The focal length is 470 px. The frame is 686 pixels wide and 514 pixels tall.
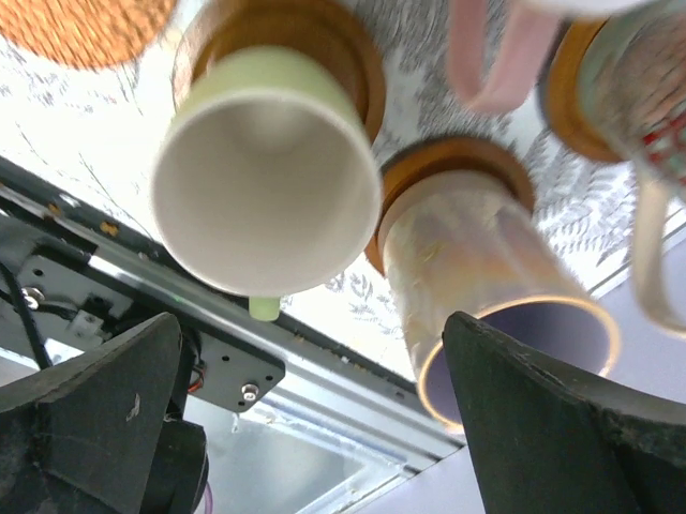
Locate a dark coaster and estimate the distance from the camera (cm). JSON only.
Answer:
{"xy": [357, 48], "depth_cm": 22.8}

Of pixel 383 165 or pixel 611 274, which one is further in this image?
pixel 611 274

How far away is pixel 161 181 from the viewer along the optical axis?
0.15 m

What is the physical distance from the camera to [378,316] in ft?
1.16

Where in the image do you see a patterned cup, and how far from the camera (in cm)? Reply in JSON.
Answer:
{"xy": [681, 96], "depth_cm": 18.1}

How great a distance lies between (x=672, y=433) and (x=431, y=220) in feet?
0.65

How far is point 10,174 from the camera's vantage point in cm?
27.2

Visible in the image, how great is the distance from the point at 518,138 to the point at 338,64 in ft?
0.39

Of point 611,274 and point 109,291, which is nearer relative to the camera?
point 109,291

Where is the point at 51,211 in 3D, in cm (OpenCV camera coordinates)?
(-18.9, -3.0, 28.9)

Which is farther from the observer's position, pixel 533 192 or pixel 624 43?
pixel 533 192

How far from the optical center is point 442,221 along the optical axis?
0.801 ft

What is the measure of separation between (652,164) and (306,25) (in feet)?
0.54

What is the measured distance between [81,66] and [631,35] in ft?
0.85

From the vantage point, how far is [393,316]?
0.35 metres

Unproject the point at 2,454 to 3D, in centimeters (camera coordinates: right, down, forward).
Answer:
(-4.8, 2.8, 6.1)

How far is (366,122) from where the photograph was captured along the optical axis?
251 millimetres

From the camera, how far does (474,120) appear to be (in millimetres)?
268

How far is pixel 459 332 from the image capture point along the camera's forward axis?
136mm
